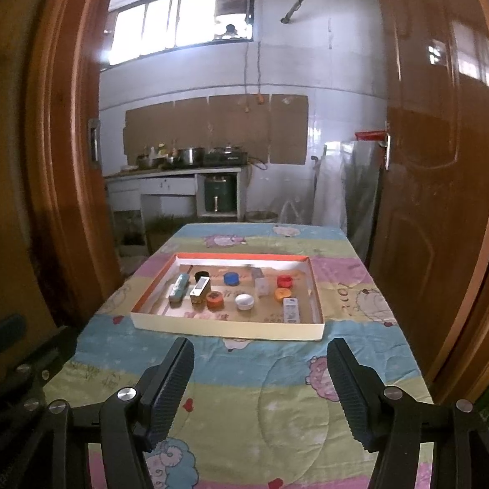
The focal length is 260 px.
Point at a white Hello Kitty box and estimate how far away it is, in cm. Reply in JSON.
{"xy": [157, 308], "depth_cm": 43.0}
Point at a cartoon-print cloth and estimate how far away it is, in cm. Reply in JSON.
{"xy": [261, 449], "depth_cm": 22.1}
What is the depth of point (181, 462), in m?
0.201
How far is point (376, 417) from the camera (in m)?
0.068
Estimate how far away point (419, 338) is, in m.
0.719
